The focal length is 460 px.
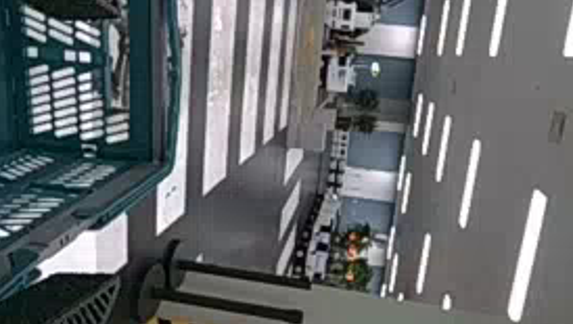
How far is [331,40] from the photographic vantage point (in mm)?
9414

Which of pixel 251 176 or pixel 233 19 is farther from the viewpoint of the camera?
pixel 251 176

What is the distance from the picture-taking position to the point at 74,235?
29.3 centimetres

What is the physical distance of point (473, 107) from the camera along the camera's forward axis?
21.618 feet

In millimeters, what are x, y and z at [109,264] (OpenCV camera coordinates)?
(-827, 479, 2138)

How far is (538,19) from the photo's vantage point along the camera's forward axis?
445.7cm

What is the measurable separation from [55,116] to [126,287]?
2113mm

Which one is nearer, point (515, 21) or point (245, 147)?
point (245, 147)

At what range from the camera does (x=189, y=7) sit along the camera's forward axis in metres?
2.603

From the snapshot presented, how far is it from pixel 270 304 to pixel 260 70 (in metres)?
2.402

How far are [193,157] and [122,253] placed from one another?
934 mm

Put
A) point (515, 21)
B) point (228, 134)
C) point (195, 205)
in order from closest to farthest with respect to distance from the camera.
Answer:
point (195, 205)
point (228, 134)
point (515, 21)

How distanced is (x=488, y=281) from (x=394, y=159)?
9028mm

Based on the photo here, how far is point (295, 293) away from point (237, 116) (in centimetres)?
158.1

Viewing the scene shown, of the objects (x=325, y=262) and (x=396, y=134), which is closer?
(x=325, y=262)

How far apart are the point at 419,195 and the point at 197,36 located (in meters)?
8.516

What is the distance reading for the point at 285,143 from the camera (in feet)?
21.493

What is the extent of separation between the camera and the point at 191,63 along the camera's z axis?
2.743 meters

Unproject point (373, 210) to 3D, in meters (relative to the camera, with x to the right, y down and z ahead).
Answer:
(2.700, 1.493, 14.203)

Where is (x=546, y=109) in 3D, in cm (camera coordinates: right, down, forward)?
(232.2, -46.8, 400.1)

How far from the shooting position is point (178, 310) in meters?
2.689

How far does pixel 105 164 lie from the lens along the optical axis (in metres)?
0.403

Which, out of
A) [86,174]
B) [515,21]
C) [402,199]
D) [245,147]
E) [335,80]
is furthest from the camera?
[402,199]
